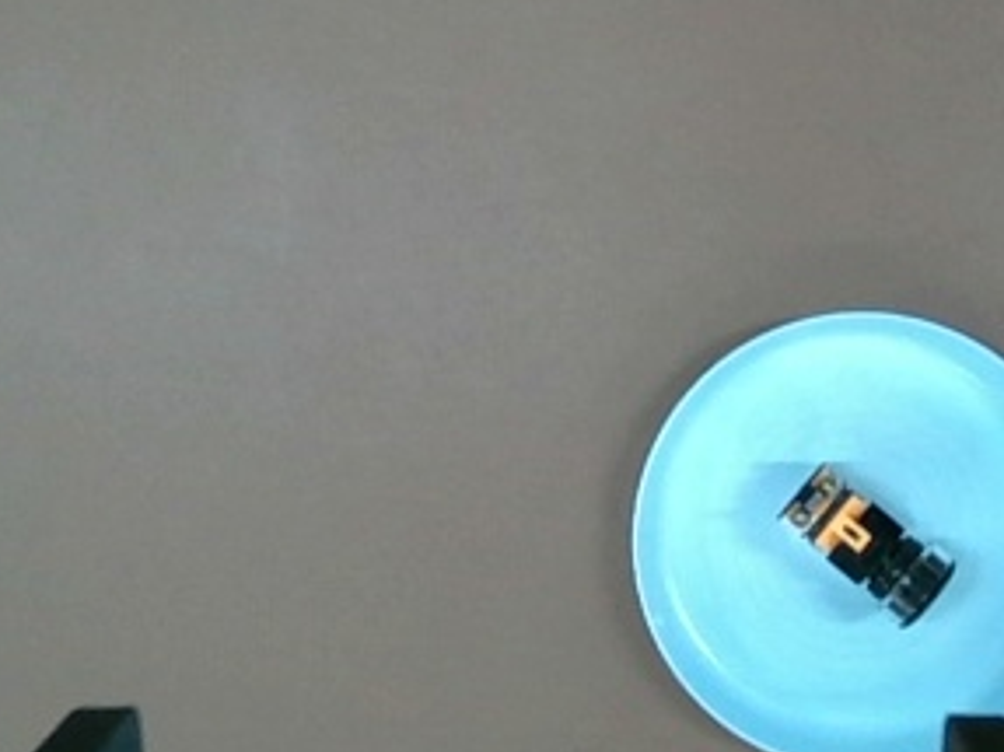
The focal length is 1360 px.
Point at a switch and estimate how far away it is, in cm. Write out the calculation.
Pixel: (865, 543)
Endpoints: (803, 490), (933, 601)
Apparent size = √((933 - 803)² + (601 - 490)²) = 171 px
Actual size ≈ 6.5 cm
Distance = focal length · actual size / apparent size = 1360 · 6.5 / 171 = 51.7 cm
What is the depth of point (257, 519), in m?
0.574
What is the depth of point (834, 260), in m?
0.570
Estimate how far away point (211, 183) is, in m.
0.581
